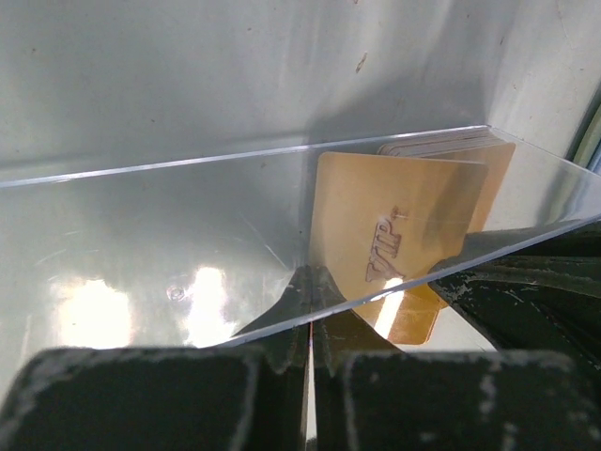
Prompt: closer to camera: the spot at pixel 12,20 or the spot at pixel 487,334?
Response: The spot at pixel 12,20

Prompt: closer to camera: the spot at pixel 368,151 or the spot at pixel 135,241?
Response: The spot at pixel 135,241

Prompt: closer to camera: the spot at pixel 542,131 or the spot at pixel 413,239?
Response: The spot at pixel 413,239

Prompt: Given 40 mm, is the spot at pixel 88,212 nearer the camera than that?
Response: Nope

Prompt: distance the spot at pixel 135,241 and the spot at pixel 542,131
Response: 176 mm

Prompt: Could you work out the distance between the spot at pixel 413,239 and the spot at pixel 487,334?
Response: 40 mm

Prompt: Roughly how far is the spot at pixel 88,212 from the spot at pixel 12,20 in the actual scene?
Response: 45 mm

